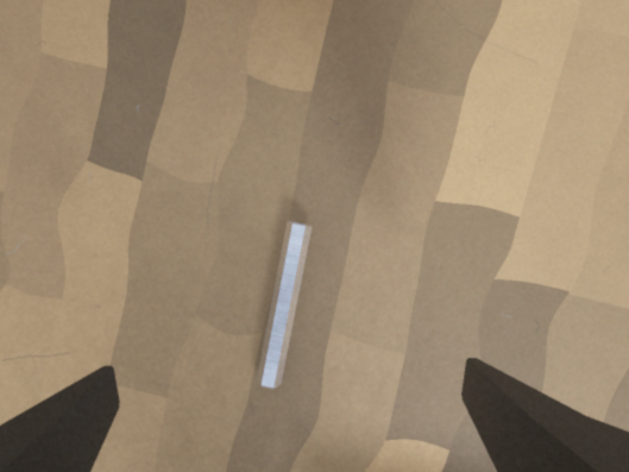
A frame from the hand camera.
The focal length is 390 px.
- camera depth of the surface at (510, 167) (mm): 149
- depth reading for the surface at (347, 308) (mm): 151
- the surface at (291, 304) z-depth (mm): 144
- line length the surface at (291, 304) to the surface at (599, 203) (mm): 118
- the surface at (608, 5)–the surface at (382, 92) distance (mm): 83
- the surface at (228, 32) → the surface at (347, 308) length (mm): 113
